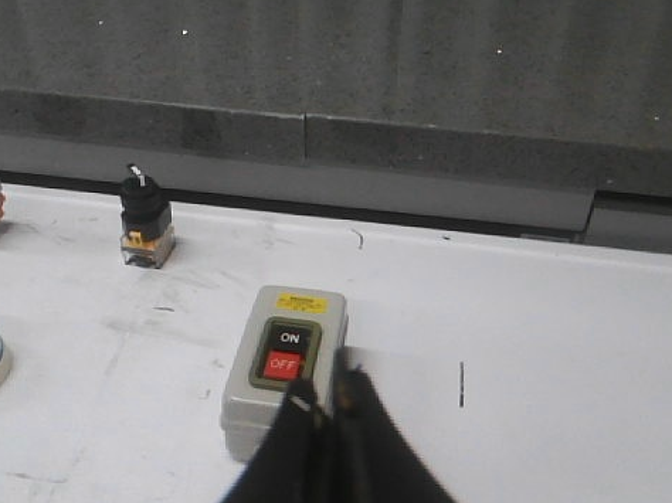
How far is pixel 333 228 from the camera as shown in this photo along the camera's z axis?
0.566 metres

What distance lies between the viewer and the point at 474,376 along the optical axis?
44.7cm

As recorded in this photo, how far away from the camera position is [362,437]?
9.0 cm

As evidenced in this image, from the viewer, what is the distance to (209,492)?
1.221 ft

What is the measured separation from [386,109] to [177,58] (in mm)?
195

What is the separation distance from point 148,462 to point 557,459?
22.8 centimetres

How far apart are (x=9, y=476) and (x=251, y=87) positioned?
1.084 ft

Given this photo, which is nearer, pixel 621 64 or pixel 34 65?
pixel 34 65

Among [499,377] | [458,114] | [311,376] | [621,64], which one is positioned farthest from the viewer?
[621,64]

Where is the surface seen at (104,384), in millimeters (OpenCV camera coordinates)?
(-142, 82, 428)

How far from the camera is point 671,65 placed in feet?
2.030

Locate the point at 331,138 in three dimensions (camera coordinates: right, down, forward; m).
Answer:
(-0.004, -0.086, 0.529)

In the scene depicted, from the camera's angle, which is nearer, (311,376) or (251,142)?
(311,376)

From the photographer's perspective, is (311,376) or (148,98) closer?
(311,376)

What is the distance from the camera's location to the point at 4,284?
0.499m

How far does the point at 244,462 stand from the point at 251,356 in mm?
60

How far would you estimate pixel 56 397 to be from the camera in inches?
16.46

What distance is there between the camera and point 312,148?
537 millimetres

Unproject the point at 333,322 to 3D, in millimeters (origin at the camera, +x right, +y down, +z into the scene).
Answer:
(-1, 41, 408)

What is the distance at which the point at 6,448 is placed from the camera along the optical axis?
0.388 metres

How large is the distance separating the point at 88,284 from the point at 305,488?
1.497 feet

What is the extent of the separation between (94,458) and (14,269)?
0.625ft

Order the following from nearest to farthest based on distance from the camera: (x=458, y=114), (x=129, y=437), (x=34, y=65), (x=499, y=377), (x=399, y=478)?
(x=399, y=478) → (x=129, y=437) → (x=499, y=377) → (x=458, y=114) → (x=34, y=65)
